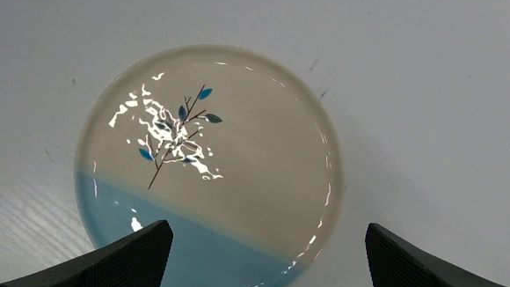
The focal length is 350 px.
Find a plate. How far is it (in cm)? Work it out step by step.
Location: (207, 139)
Edge pixels: (104, 90), (317, 254)
Span in the image = √((317 - 104)² + (254 - 90)²) = 269 px
Real span ≈ 21.3 cm
Depth = focal length · real span / span in the image = 350 · 21.3 / 269 = 27.7 cm
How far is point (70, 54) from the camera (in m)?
0.251
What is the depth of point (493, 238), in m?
0.354
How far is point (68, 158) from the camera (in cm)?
25.0
